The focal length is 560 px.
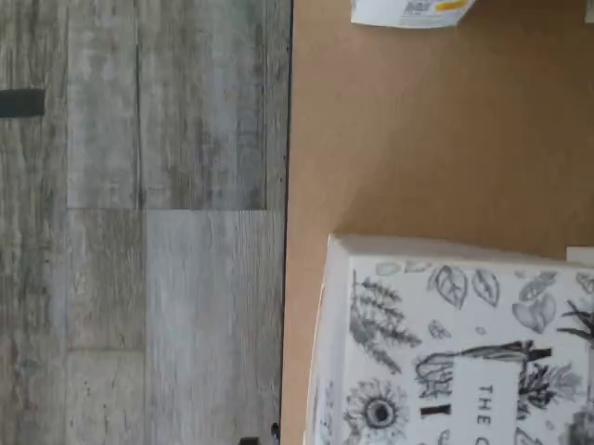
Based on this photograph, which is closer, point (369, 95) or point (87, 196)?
point (369, 95)

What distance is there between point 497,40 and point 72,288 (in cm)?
30.8

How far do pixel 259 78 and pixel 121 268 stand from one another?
0.526ft

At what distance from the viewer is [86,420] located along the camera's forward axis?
384 mm

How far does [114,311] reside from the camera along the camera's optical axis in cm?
38.3

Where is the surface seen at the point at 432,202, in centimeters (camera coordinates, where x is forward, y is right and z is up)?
(30.8, 7.1, 1.7)

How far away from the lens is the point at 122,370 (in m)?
0.384

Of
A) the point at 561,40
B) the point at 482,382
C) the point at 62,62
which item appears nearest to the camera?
the point at 482,382

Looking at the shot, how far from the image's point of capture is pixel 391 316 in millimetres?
129

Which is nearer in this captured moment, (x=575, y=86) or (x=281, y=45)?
(x=575, y=86)

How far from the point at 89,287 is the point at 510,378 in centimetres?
32.1

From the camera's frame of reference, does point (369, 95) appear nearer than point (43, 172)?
Yes

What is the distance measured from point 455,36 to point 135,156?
0.218m

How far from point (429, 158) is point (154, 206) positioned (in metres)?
0.188

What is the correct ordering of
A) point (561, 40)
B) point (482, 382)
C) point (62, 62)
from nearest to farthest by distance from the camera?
point (482, 382) < point (561, 40) < point (62, 62)

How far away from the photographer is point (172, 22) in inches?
14.99

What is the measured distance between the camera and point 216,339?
0.385m

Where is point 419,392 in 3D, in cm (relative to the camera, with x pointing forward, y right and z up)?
(12.7, 2.6, -3.6)

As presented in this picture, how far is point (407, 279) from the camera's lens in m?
0.129

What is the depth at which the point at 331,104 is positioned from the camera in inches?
12.13

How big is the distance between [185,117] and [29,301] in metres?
0.164

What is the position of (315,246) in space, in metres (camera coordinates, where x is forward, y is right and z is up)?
(0.310, 0.006, -0.007)

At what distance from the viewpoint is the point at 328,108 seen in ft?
1.011
